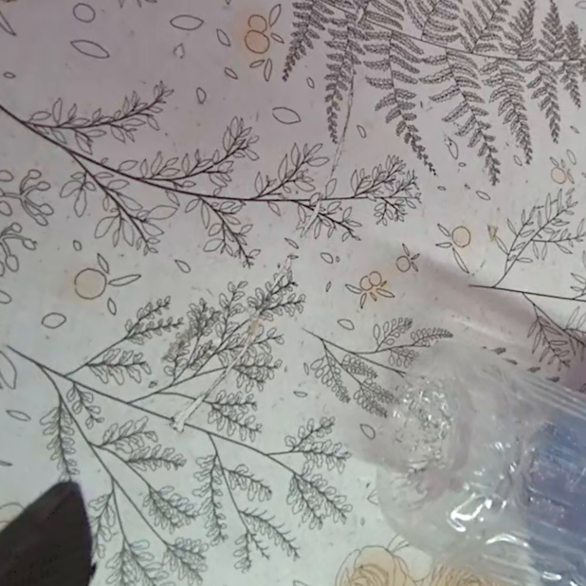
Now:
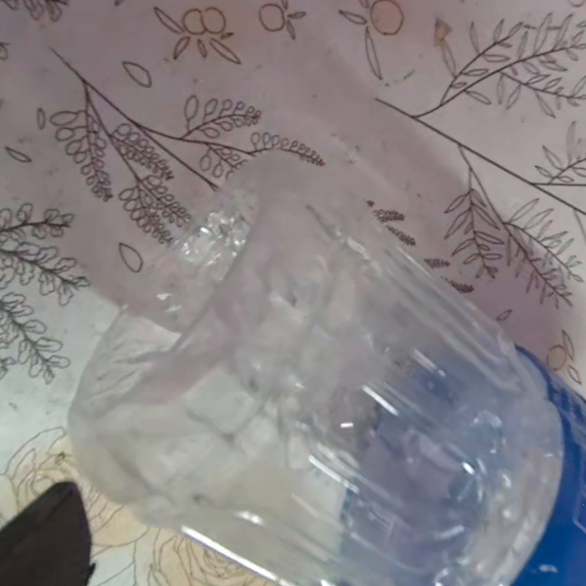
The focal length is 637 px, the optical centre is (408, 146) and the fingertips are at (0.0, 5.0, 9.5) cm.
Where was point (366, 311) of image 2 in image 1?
[527, 412]
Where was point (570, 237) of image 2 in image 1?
out of view
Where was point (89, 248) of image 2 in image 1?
[346, 434]
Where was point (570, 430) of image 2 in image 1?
out of view
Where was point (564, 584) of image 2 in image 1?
out of view
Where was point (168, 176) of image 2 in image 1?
[375, 376]
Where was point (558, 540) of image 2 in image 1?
out of view
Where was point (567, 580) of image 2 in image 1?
out of view
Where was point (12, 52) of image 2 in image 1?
[285, 338]
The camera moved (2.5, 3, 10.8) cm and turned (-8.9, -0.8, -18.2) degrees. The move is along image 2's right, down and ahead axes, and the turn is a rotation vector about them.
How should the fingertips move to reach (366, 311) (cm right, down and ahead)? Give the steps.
Match in image 1: (527, 412)
Lens distortion: small, but non-square pixels can throw off triangulation
Depth by eye ≈ 16.2 cm
Right of the camera ≈ -1.1 cm
Down from the camera ≈ 3.9 cm
From the fingertips = (right, down, depth) − fingertips = (-1.1, 3.9, 16.2) − (0.0, 5.0, 9.5) = (-1.1, -1.1, 6.7) cm
Between the fingers? no
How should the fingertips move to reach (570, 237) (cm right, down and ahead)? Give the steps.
Match in image 1: out of view, so can't triangulate
Depth by eye ≈ 18.6 cm
Right of the camera ≈ 4.7 cm
Down from the camera ≈ 2.5 cm
From the fingertips = (right, down, depth) − fingertips = (4.7, 2.5, 18.6) − (0.0, 5.0, 9.5) = (4.7, -2.5, 9.1) cm
Between the fingers? no
